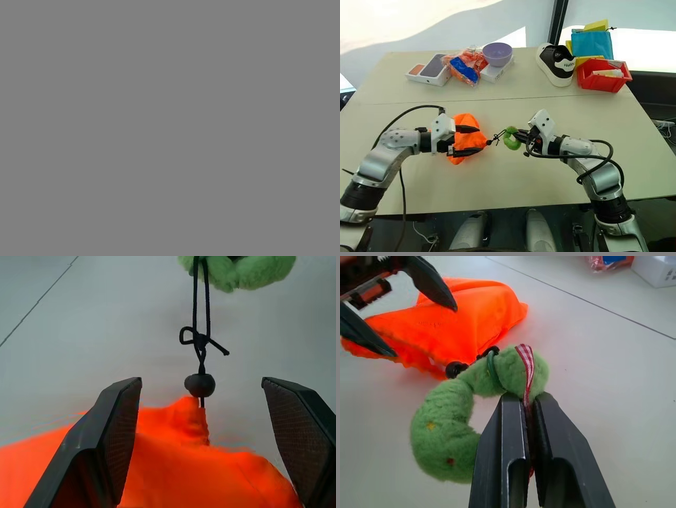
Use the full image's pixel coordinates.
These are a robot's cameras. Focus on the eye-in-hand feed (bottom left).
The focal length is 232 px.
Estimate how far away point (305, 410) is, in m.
0.071
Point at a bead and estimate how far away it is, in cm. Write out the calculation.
Location: (199, 384)
Endpoints: (184, 386), (215, 386)
Size in the image = 215 − 184 = 31 px
Actual size ≈ 1.8 cm
Distance = focal length × actual size ÷ size in the image = 232 × 1.8 ÷ 31 = 13.5 cm
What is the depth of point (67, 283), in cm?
30.7
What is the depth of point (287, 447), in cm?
8.4
